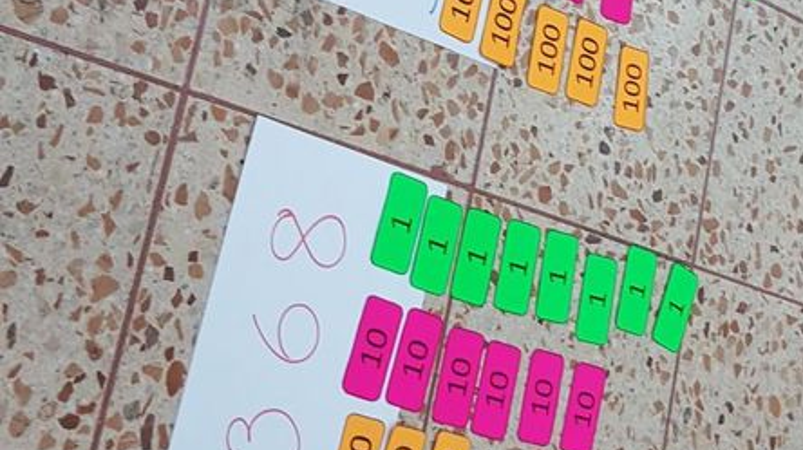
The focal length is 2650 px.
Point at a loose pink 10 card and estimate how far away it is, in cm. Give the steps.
Location: (415, 360)
Opposite edges: (404, 409), (425, 311)
Size in the image = sqrt((425 - 404)^2 + (409 - 311)^2) = 100 px
Actual size: about 5.3 cm
Depth = focal length * actual size / size in the image = 2650 * 5.3 / 100 = 140.4 cm
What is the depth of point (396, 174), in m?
1.420
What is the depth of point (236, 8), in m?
1.362
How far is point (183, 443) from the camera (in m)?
1.311
